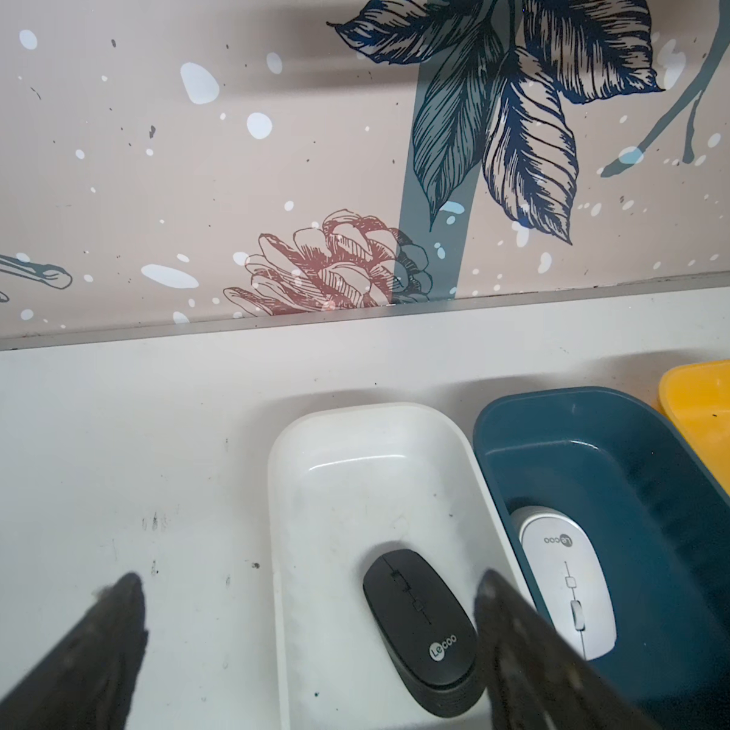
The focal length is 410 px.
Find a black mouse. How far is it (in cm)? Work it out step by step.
Pixel: (426, 627)
Opposite edges: (388, 652), (464, 611)
Apparent size = sqrt((464 - 388)^2 + (652 - 611)^2) = 86 px
Real size ≈ 5.9 cm
Distance = focal length * real size / apparent size = 410 * 5.9 / 86 = 28.1 cm
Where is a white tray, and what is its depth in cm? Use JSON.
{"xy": [377, 482], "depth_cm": 37.5}
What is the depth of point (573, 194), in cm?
48.0
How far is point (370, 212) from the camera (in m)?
0.471
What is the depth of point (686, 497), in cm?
31.8
